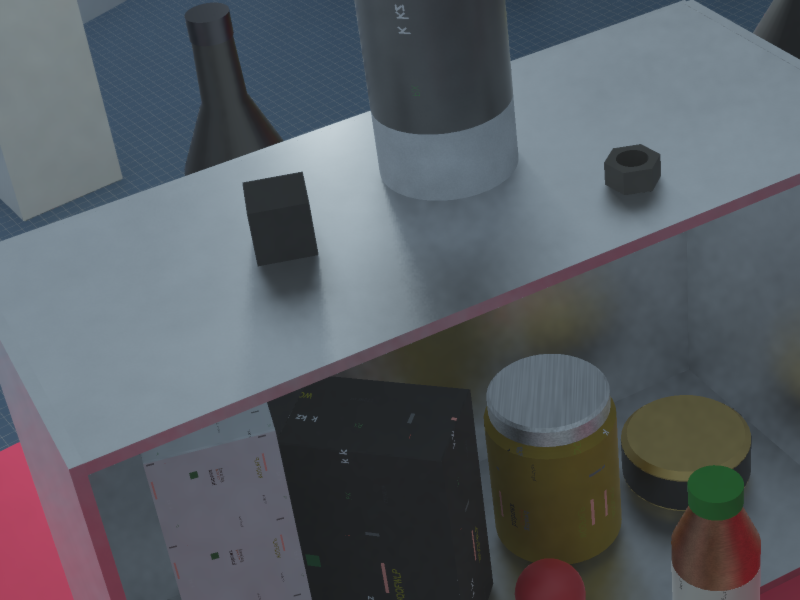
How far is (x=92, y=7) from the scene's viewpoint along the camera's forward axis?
394.3 cm

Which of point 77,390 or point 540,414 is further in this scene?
point 540,414

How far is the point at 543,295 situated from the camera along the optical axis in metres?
1.044

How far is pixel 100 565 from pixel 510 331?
1.318ft

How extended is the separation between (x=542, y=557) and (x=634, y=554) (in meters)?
0.060

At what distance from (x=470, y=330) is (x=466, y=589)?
7.09 inches

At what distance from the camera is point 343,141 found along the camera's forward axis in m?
0.889

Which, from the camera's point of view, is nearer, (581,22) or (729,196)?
(729,196)

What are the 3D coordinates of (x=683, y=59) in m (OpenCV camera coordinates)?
(0.166, -0.140, 0.920)

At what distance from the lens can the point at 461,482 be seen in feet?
2.956

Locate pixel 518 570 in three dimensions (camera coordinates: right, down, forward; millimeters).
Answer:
(76, 172, 1005)

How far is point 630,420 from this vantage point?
3.464 ft

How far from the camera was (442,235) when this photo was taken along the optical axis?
0.799m

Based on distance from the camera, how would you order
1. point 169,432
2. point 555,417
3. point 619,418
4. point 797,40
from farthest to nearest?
1. point 619,418
2. point 797,40
3. point 555,417
4. point 169,432

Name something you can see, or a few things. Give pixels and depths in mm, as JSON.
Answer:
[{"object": "nut", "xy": [632, 169], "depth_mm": 803}, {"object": "bottle", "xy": [715, 541], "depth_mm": 855}]

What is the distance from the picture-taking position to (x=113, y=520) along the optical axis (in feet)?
3.177

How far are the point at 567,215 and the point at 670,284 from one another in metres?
0.313

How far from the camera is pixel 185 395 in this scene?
2.354 ft
